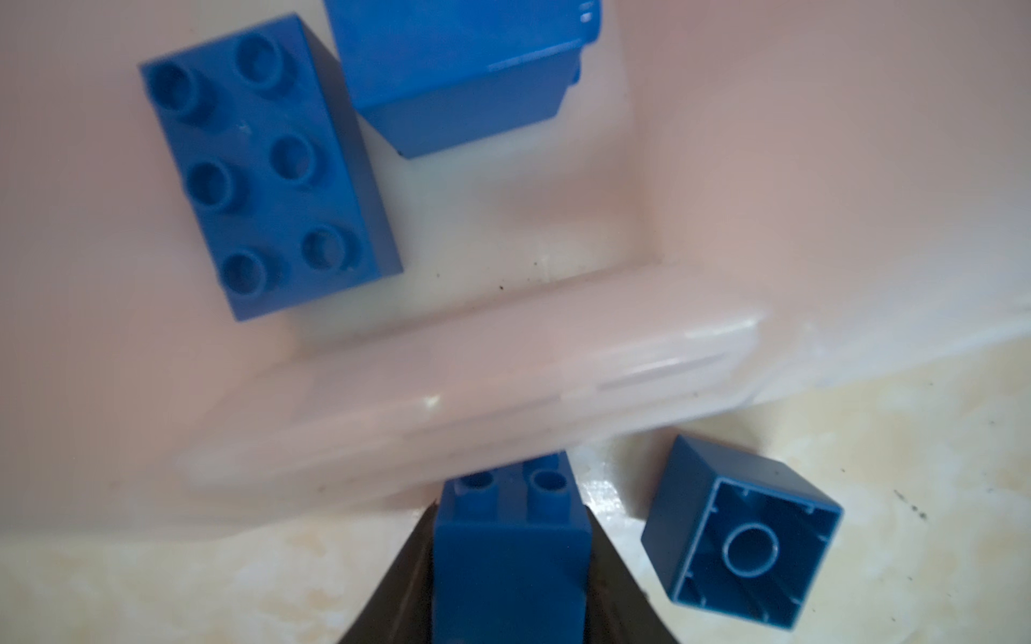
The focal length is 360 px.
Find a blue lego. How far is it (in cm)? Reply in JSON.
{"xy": [248, 97], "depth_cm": 6.6}
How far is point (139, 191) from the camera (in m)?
0.089
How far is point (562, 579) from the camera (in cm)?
6.9
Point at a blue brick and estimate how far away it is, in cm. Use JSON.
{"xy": [513, 524], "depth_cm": 6.8}
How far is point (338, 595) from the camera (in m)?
0.107
